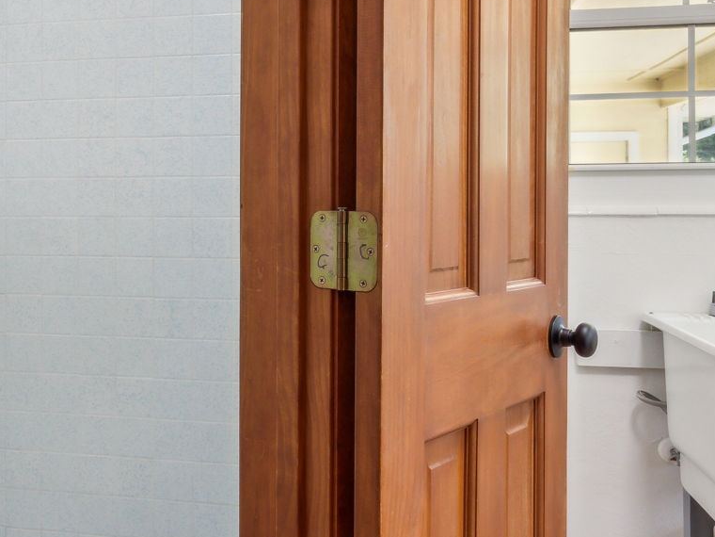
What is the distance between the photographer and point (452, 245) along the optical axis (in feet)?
3.79

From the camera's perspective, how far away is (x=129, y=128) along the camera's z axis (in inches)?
87.5

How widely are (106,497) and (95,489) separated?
0.12 ft

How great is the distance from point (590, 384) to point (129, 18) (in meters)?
1.41

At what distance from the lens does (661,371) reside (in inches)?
89.1

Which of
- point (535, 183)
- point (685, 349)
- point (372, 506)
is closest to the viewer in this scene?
point (372, 506)

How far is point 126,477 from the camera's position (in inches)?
89.7

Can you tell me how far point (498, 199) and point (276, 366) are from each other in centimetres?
40

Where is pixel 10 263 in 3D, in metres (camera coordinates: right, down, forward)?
(-0.90, -0.01, 2.26)

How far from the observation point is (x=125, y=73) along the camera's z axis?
2.21 metres

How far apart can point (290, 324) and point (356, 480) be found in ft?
0.60

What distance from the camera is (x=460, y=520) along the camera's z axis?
121 cm

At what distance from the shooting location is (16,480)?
7.51 feet

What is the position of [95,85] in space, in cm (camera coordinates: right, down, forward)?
(-66, -46, 222)

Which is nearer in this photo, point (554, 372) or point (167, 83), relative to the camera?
point (554, 372)

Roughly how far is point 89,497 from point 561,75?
1.56 m

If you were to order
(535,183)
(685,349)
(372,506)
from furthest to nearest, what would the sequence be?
(685,349) → (535,183) → (372,506)

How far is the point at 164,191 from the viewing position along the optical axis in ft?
7.34

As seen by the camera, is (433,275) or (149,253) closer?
(433,275)

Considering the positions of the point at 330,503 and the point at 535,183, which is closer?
the point at 330,503

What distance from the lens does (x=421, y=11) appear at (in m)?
1.04

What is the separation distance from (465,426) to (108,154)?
138 centimetres

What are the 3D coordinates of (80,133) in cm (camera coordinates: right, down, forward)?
(-71, -34, 223)
